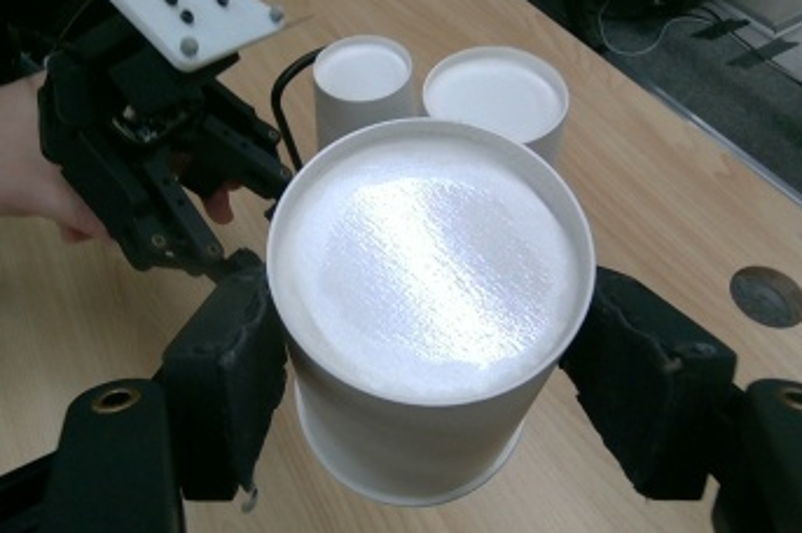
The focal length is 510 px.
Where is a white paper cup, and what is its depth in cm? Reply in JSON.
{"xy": [429, 251], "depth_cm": 8.9}
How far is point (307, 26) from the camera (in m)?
0.53
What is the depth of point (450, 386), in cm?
7.7
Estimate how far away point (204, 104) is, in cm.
23.1
